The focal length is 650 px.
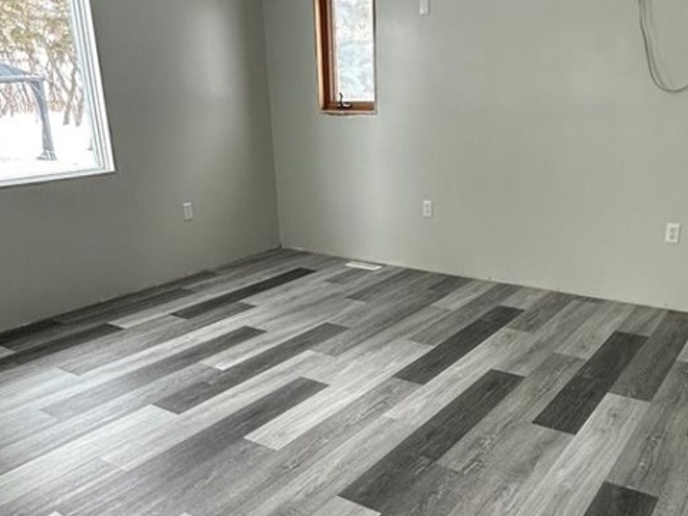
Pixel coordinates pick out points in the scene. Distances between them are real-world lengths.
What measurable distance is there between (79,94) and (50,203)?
693 mm

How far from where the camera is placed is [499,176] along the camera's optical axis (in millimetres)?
4200

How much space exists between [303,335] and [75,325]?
4.43 ft

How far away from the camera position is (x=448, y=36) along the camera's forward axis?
4.22 metres

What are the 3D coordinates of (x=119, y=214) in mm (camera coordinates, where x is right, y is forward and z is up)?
(-1408, 4284, 262)

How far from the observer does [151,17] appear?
4.30 metres

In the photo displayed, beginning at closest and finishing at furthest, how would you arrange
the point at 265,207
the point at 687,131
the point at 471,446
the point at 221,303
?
the point at 471,446, the point at 687,131, the point at 221,303, the point at 265,207

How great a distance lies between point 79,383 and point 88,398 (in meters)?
0.20

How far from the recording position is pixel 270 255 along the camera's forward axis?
207 inches

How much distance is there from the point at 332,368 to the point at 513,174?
73.5 inches

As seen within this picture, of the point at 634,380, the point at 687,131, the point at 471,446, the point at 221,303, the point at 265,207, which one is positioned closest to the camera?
the point at 471,446

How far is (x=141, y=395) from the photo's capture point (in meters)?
2.90

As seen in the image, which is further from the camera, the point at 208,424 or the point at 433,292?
the point at 433,292

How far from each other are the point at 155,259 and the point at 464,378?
249cm

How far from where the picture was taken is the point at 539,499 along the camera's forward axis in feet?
6.62

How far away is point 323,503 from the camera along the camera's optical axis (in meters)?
2.06

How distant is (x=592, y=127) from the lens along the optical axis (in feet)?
12.4

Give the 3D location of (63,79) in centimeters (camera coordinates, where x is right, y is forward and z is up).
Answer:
(-162, 403, 102)

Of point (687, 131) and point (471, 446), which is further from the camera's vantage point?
point (687, 131)

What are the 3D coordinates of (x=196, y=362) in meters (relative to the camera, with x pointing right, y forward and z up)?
(-0.72, 3.23, -0.52)

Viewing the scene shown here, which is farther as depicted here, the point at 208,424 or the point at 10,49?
the point at 10,49

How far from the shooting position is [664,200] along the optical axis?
11.8ft

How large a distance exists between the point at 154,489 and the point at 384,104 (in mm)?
3174
